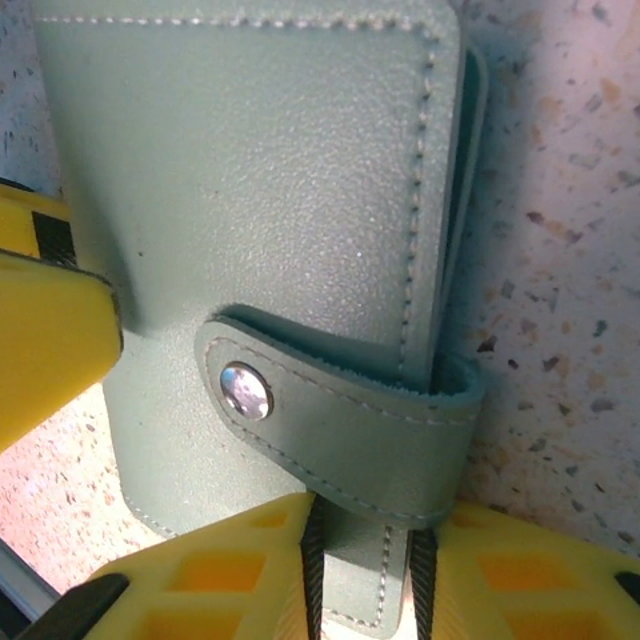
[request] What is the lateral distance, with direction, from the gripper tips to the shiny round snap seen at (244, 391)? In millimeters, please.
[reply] left: 19 millimeters
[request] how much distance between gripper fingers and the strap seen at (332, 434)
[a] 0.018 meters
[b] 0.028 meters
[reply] b
